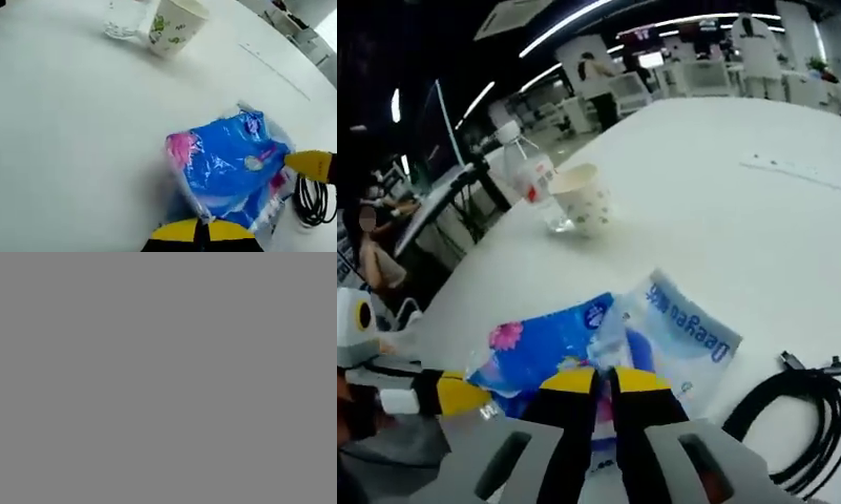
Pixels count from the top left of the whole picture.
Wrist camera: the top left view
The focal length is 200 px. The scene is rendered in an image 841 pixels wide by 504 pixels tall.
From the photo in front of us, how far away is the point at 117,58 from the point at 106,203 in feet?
0.558

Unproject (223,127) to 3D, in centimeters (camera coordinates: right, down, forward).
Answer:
(4.5, 0.1, 15.7)

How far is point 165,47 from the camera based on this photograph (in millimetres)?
248

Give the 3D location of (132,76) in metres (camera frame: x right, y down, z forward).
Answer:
(-0.043, -0.058, 0.226)

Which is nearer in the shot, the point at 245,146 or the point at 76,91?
the point at 245,146

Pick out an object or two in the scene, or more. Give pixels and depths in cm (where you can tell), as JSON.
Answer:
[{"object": "paper cup", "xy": [175, 22], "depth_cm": 21.6}, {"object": "blue plastic packet", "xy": [228, 166], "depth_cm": 13.2}, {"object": "white table", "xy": [18, 124]}]

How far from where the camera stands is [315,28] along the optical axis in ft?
10.381

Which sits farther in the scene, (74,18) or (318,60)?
(318,60)

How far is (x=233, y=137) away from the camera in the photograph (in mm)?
153

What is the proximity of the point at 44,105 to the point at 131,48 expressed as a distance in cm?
14.1

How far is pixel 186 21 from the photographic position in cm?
21.3

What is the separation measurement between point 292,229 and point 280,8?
3.724 metres

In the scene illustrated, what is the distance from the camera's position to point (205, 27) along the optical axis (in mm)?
399

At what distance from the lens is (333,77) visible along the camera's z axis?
1564 mm

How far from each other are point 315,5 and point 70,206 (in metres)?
5.719

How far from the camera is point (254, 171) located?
13.7cm

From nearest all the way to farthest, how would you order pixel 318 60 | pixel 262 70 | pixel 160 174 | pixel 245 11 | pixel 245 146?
1. pixel 245 146
2. pixel 160 174
3. pixel 262 70
4. pixel 245 11
5. pixel 318 60

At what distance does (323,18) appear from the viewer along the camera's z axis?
295.1cm
